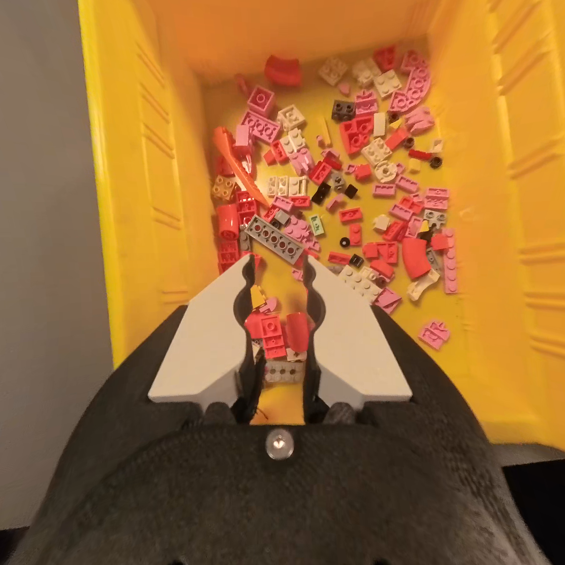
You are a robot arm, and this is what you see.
(1) Identify whichever of point (74, 184) and point (412, 390) lies farther from the camera.
Solution: Point (74, 184)
(2) Can you estimate how far point (412, 390) is from point (6, 167)? Give it in centimeters. Roughly is fine.
Solution: 38 cm
(3) How far away does point (279, 47) sit from the point where this was shot? Give it in centimeters. Roughly is fine.
Solution: 18 cm
(4) What is the distance between the camera and point (502, 389)? Give it in centimeters. Roughly is fine.
Solution: 15 cm
(5) the depth at point (183, 89)? Give it in centimeters. Roughly is fine.
Solution: 18 cm
(6) How far is point (6, 167) from where the picture was taken? Give it in centimeters. Roughly is fine.
Solution: 23 cm
(7) Can you tell if point (503, 411) is more than 28 cm away from the camera?
Solution: No
